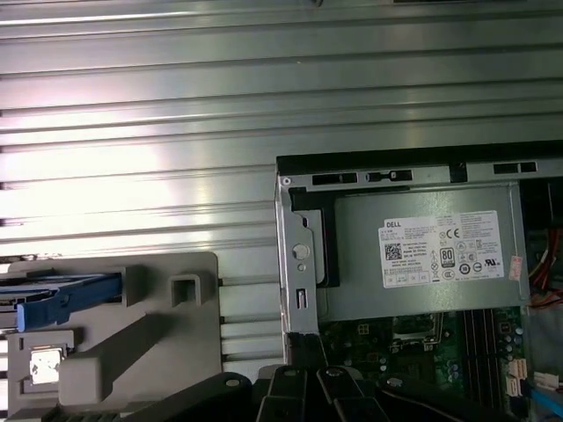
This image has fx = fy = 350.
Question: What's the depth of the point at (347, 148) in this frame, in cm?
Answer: I'd estimate 38.0 cm.

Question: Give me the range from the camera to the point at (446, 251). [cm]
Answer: Estimated at 21.6 cm.

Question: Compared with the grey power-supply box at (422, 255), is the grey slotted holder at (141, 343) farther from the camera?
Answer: Yes

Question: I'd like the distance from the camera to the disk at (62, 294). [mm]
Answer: I'd estimate 237 mm.

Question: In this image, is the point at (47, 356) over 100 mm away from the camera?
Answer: Yes

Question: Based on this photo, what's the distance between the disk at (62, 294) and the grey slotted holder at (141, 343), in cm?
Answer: It's about 10.0 cm.

